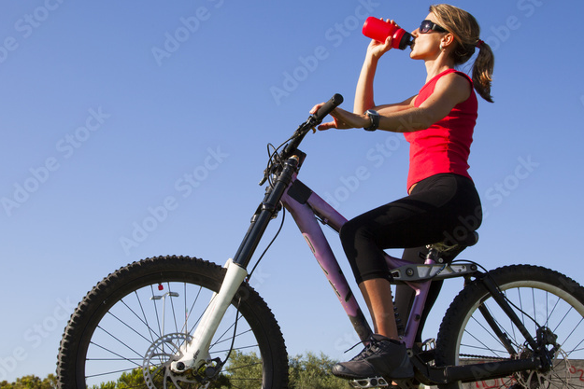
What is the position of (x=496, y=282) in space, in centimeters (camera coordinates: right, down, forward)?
(109, 47, 353)

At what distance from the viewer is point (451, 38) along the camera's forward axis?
3778 mm

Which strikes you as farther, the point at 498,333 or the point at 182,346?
the point at 498,333

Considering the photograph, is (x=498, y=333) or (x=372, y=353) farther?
(x=498, y=333)

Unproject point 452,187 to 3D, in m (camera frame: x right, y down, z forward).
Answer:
(0.81, -0.04, 3.33)

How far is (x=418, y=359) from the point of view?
10.5 ft

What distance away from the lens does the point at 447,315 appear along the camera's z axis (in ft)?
11.0

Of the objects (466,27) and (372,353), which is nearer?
(372,353)

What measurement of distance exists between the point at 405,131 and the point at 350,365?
3.85ft

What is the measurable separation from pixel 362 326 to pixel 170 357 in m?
0.93

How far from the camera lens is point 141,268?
9.61 feet

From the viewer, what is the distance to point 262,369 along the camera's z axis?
305 centimetres

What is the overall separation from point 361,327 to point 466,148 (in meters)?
1.14

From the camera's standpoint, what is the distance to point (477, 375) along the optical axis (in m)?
3.24

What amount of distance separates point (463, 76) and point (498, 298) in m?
1.21

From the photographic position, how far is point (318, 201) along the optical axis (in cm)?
334

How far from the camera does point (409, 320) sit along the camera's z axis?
3.34m

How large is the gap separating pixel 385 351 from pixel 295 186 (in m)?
0.92

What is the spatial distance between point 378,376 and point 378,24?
2107mm

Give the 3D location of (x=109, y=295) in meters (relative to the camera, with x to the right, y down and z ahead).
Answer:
(-0.82, 0.45, 2.87)

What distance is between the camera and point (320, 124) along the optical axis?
338 centimetres
